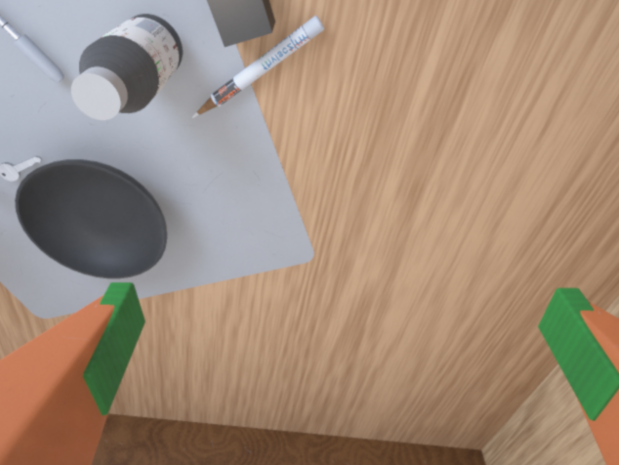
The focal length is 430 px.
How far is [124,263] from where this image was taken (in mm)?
487

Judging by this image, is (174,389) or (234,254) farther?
(174,389)

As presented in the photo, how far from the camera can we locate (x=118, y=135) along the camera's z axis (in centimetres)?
41.6

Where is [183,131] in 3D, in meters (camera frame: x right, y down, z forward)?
(-0.122, -0.098, 0.413)

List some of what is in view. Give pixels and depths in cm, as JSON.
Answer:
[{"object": "bottle", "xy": [127, 67], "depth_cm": 28.2}, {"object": "marker", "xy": [264, 63], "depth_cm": 36.1}, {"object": "block", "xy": [241, 19], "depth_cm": 31.6}, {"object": "bowl", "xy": [92, 218], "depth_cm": 47.2}, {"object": "plug", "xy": [32, 52], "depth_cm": 35.7}, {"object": "key", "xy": [16, 169], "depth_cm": 43.6}]

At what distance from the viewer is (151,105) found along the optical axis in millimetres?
397

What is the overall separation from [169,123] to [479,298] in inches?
16.80

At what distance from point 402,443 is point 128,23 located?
2.547ft

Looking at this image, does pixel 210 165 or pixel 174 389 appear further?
pixel 174 389

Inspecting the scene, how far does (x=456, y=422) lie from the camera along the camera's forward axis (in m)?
0.741

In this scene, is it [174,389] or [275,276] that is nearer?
[275,276]

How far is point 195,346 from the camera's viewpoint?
616 millimetres

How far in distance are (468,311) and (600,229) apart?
181 mm

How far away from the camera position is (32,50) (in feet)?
1.171

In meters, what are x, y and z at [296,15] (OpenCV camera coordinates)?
(-0.011, -0.178, 0.350)

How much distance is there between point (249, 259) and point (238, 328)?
0.131 m

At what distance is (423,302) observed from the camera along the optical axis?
0.557 meters

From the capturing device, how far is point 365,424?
747 millimetres
